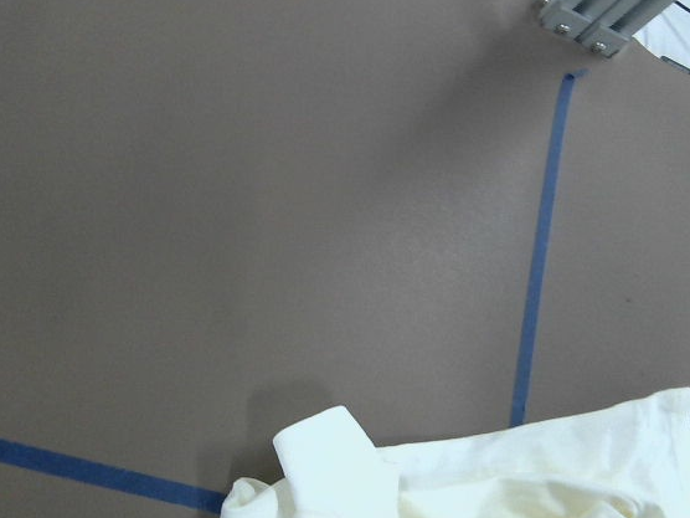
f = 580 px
**Question:** Tell me whether the spot at pixel [365, 435] is closer to the camera than the spot at pixel [592, 29]. True or false?
**Answer:** true

**Question:** which is nearer, the spot at pixel [389, 67] or the spot at pixel [61, 314]
**Answer:** spot at pixel [61, 314]

**Question:** Is the spot at pixel [474, 442] set back farther from the camera than the spot at pixel [683, 251]? True or false?
**Answer:** false

**Question:** Between the spot at pixel [61, 314] and the spot at pixel [474, 442], how far is it (inches)? Leave out the unit.
**Answer:** 9.1

